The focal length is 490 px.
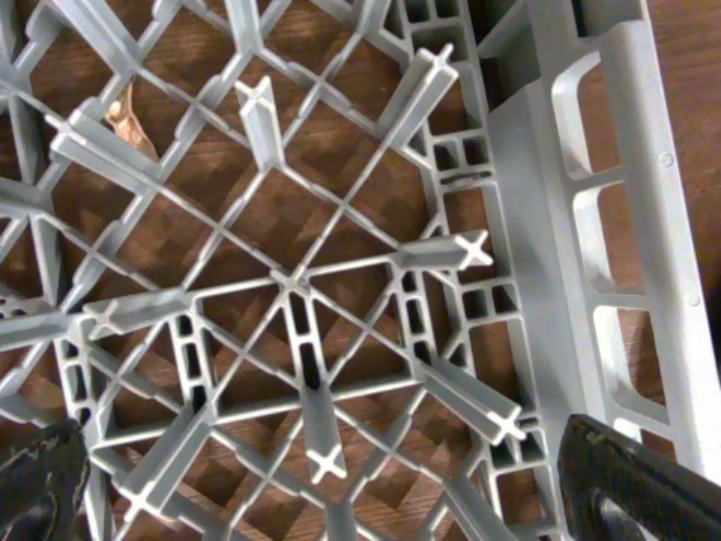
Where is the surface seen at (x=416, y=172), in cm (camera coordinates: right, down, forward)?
(2.6, -4.7, 23.4)

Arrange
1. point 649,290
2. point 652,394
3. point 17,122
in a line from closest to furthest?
1. point 649,290
2. point 17,122
3. point 652,394

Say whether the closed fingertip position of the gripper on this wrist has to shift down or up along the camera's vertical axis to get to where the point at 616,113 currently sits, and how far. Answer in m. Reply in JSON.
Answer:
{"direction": "up", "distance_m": 0.079}

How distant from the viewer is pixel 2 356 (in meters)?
0.205

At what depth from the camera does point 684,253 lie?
0.458ft

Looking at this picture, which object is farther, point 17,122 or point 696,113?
point 696,113

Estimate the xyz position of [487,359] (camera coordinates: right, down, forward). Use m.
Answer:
(0.060, 0.043, 0.238)

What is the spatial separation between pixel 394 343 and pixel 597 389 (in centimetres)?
7.9

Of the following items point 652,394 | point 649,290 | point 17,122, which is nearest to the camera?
point 649,290

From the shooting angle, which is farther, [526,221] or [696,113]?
[696,113]

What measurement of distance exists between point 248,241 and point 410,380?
0.097 meters

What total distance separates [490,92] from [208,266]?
0.153m

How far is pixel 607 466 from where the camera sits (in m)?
0.083

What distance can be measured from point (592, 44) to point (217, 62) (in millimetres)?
157

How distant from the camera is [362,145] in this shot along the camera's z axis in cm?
23.1

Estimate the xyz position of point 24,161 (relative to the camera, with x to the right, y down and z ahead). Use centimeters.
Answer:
(-14.5, -4.7, 20.0)

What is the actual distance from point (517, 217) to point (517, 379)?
0.264 feet

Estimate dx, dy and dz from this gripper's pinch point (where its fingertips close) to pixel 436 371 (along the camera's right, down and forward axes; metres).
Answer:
(0.039, 0.008, 0.109)

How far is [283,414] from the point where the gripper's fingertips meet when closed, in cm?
13.7

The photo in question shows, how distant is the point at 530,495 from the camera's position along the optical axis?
0.239 metres

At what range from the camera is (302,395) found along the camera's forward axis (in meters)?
0.201

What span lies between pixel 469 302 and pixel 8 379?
0.204 metres

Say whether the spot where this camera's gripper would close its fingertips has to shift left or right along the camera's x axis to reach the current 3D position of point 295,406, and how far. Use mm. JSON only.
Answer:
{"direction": "left", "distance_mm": 21}

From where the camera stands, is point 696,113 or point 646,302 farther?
point 696,113

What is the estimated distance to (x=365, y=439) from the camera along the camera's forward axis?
0.226 metres

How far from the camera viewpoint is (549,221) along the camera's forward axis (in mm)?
189

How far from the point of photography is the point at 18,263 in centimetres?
21.0
